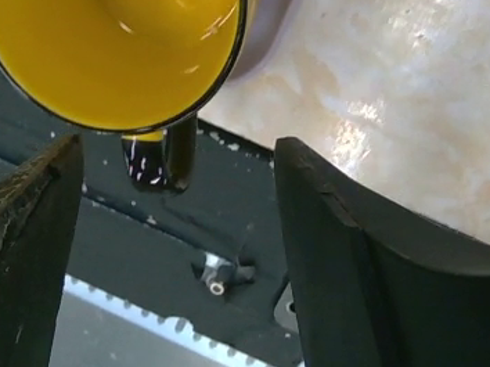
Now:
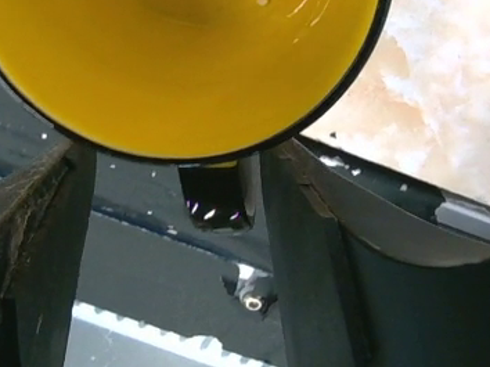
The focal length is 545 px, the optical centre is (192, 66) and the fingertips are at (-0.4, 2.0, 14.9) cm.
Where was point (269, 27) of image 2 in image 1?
[212, 47]
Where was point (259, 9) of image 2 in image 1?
[209, 34]
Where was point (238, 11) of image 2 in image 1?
[194, 36]
